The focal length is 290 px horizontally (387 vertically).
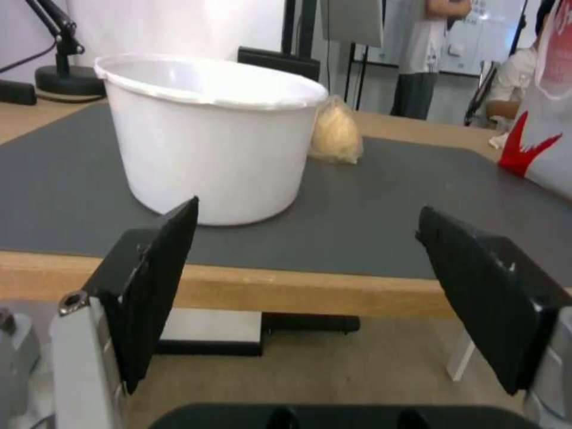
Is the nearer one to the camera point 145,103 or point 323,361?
point 145,103

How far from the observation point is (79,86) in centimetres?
57.7

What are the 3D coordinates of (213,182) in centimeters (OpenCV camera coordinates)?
(-6.3, -2.1, 25.2)

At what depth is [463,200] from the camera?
411 mm

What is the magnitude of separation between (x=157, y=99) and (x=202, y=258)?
101 mm

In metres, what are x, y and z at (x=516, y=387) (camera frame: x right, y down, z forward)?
(0.064, 0.036, 0.079)

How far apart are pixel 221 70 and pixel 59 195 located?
22.5 cm

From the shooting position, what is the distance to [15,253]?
222 mm

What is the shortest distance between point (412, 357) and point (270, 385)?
2.074ft

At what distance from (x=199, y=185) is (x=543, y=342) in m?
0.232

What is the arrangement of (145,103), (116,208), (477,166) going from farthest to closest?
1. (477,166)
2. (116,208)
3. (145,103)

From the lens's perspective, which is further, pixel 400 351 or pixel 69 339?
pixel 400 351

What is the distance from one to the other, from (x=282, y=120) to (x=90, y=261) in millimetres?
176

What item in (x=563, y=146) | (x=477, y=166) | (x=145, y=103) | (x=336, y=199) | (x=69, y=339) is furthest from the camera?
(x=477, y=166)

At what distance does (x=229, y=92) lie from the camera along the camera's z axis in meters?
0.403

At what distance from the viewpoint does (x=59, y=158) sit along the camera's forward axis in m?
0.346

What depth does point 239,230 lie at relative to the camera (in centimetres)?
28.1

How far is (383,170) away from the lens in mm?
465

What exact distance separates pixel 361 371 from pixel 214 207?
1087mm

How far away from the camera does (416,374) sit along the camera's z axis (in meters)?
1.185

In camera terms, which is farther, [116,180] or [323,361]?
[323,361]

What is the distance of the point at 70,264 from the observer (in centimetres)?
22.3

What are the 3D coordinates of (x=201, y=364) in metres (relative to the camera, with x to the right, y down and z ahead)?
(-0.317, 0.427, 1.093)
